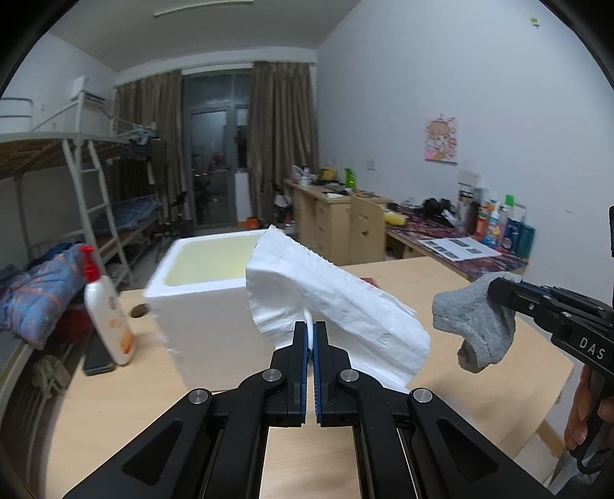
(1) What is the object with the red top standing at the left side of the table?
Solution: It is a white bottle with a red pump or spray top.
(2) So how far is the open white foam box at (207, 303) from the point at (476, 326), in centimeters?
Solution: About 24.1 cm.
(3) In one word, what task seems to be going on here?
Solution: Sorting
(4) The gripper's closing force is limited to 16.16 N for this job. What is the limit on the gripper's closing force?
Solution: 16.16 N
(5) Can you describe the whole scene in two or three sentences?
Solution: A black gripper reaches over a light wooden table in what looks like a dorm room, with a second hand-held gripper at the right. A bunk bed stands on the left, while cluttered desks line the wall on the right. Brown curtains hang beside a glass door at the back.
